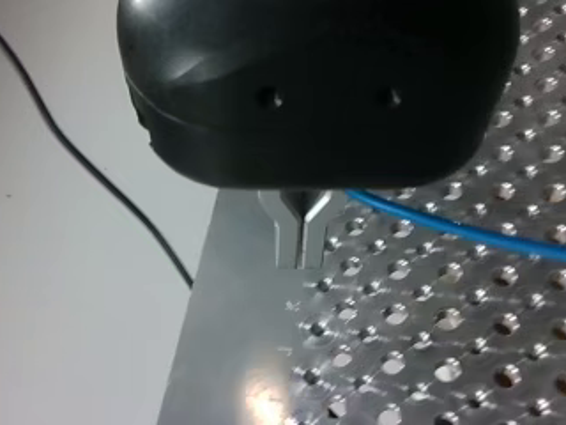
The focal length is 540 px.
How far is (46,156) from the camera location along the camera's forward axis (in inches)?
51.07

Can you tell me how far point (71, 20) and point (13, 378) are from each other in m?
1.049

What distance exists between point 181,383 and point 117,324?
855mm

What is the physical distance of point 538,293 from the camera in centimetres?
21.1

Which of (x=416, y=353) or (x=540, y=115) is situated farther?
(x=540, y=115)

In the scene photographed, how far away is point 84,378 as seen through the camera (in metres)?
0.984

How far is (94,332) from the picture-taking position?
1.026 m

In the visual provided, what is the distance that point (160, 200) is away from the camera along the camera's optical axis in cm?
115.2

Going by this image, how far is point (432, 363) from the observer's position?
207 millimetres

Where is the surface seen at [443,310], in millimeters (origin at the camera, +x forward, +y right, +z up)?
(216, 64, -39)

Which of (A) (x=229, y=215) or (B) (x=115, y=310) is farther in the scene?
(B) (x=115, y=310)

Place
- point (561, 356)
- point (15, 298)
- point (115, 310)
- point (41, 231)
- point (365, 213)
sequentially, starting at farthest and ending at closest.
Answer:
point (41, 231) > point (15, 298) > point (115, 310) > point (365, 213) > point (561, 356)

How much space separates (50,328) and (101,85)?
0.656 m

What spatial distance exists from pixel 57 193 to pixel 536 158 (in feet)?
3.847

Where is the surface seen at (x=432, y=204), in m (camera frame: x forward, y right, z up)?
(0.242, 0.066, 0.003)

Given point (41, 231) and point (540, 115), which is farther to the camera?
point (41, 231)

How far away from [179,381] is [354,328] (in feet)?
0.254

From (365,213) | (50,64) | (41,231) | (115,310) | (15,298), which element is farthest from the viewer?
(50,64)

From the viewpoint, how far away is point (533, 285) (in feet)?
0.700

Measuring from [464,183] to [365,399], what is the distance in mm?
104

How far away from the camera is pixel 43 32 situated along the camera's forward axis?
5.181 ft

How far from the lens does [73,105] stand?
1382 millimetres

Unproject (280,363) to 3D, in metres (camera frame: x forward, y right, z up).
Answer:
(0.220, -0.001, -0.062)
